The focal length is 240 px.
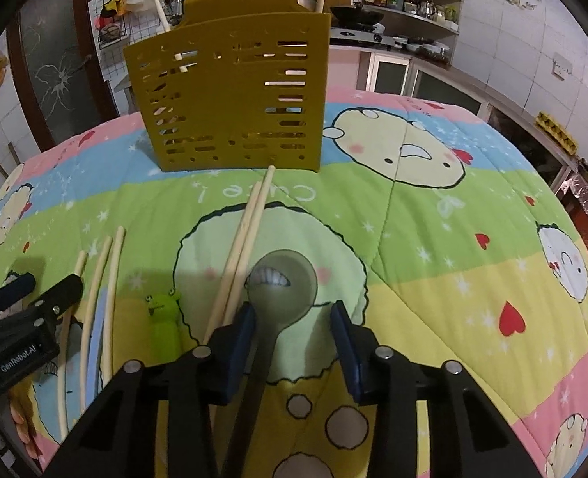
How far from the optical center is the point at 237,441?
7.9 centimetres

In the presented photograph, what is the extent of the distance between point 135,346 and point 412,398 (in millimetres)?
134

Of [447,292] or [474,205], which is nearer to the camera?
[447,292]

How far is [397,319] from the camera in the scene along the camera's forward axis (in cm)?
11.7

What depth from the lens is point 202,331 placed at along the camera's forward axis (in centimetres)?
11.1

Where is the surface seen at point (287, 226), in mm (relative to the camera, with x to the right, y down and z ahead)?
(-4, -8, 154)

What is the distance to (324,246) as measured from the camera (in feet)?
0.478

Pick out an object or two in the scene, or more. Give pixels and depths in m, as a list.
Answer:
- yellow holder [232,105]: 0.153 m
- quilt [447,261]: 0.134 m
- spoon [281,285]: 0.127 m

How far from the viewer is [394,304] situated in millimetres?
122

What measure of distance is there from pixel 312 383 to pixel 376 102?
32.7 cm

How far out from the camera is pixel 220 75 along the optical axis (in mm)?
133

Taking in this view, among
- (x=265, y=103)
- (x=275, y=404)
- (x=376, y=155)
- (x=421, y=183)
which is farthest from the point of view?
(x=376, y=155)

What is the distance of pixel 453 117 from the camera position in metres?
0.282

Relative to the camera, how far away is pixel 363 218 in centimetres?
16.0

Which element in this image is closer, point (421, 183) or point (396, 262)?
point (396, 262)

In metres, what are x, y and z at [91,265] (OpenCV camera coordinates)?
(-0.153, 0.019, 0.134)

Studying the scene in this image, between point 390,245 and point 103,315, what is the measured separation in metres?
0.189

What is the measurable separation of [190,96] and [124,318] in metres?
0.159
